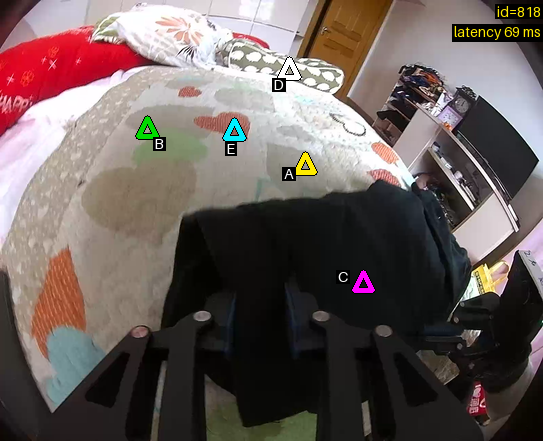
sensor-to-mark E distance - 0.29 m
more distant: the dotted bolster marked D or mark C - The dotted bolster marked D
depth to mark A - 0.28 m
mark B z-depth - 0.25 m
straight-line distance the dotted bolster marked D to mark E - 0.43 m
